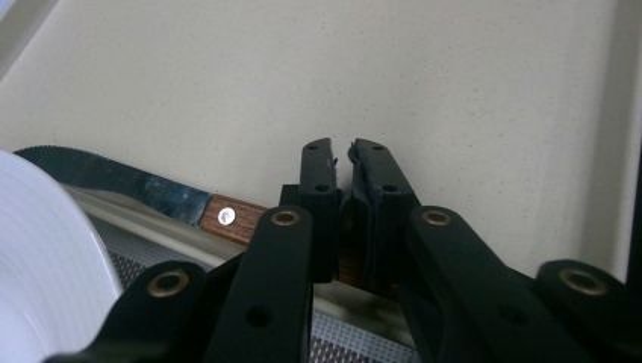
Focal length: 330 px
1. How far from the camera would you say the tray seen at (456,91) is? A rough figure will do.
115 mm from the camera.
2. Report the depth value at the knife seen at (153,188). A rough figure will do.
Estimated at 120 mm.
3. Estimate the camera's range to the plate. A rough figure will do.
I'd estimate 93 mm.
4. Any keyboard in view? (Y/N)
N
